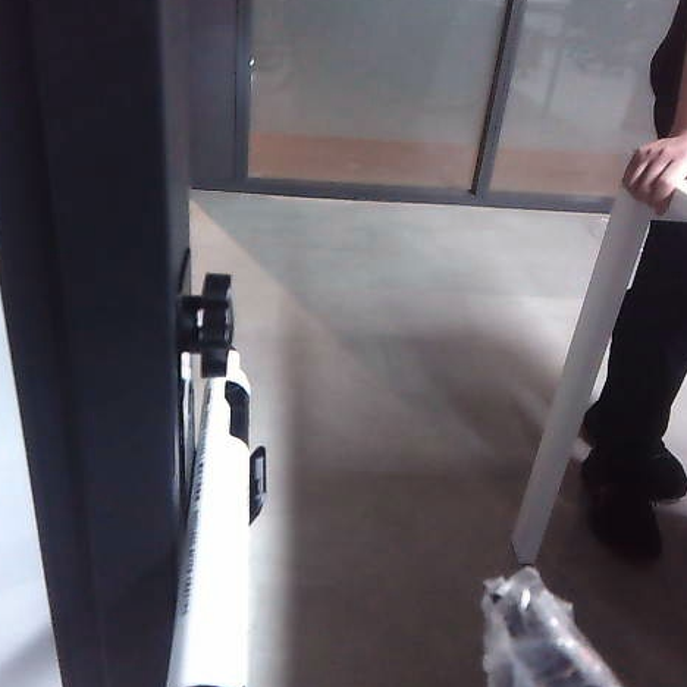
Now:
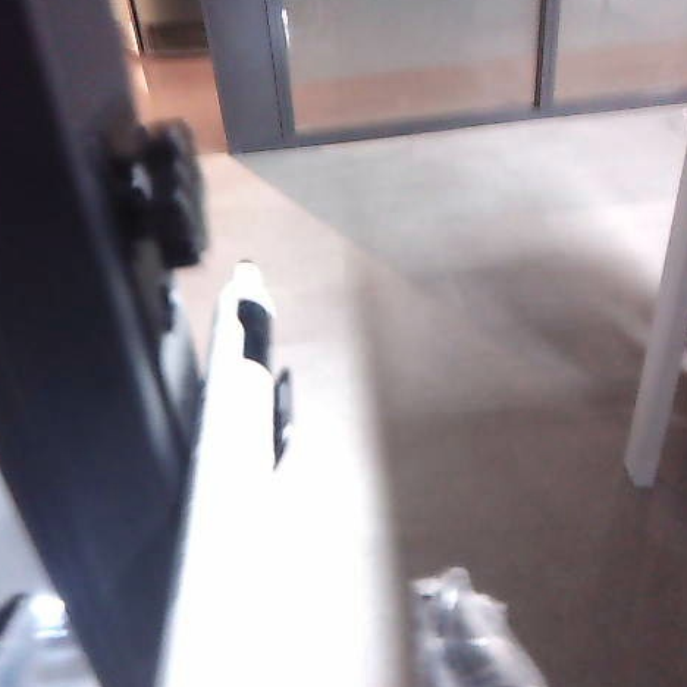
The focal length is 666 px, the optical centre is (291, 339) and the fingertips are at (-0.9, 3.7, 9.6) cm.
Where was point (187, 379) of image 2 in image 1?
[190, 449]
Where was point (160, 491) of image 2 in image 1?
[169, 530]
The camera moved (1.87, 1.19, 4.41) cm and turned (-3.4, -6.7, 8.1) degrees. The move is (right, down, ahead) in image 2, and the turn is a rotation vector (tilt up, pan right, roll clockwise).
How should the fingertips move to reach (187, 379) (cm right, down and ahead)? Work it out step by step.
In image 1: (190, 449)
Lens distortion: small
Without the rotation = (190, 449) rotated by (3.4, 6.7, -8.1) degrees = (282, 415)
Shift in x = 282 - 187 = 95 px
Pixels from centre = 282 - 291 = -9 px
Depth = (focal length × move right - pixels from centre × move ahead) / shift = (666 × 1.87 - (-9) × 4.41) / 95 = (1245.42 - (-39.69)) / 95 = 1285.11 / 95 = 13.5 cm
Right of the camera = (x - centre x) × depth / focal length = (187 - 291) × 13.5 / 666 = -2.1 cm
Down from the camera = (y - centre y) × depth / focal length = (379 - 339) × 13.5 / 666 = 0.8 cm
Offset = (right, down, depth) - fingertips = (-2.1, 0.8, 13.5) - (-0.9, 3.7, 9.6) = (-1.2, -2.9, 3.9) cm
Would closing now pinch that exact spot? no
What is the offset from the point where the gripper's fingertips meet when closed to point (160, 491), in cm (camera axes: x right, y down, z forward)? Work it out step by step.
In image 1: (169, 530)
Lens distortion: small
Without the rotation = (169, 530) rotated by (3.4, 6.7, -8.1) degrees = (274, 495)
Shift in x = 274 - 160 = 114 px
Pixels from centre = 274 - 291 = -17 px
Depth = (focal length × move right - pixels from centre × move ahead) / shift = (666 × 1.87 - (-17) × 4.41) / 114 = (1245.42 - (-74.97)) / 114 = 1320.39 / 114 = 11.6 cm
Right of the camera = (x - centre x) × depth / focal length = (160 - 291) × 11.6 / 666 = -2.3 cm
Down from the camera = (y - centre y) × depth / focal length = (491 - 339) × 11.6 / 666 = 2.6 cm
Offset = (right, down, depth) - fingertips = (-2.3, 2.6, 11.6) - (-0.9, 3.7, 9.6) = (-1.4, -1.1, 2.0) cm
Would closing now pinch that exact spot? no
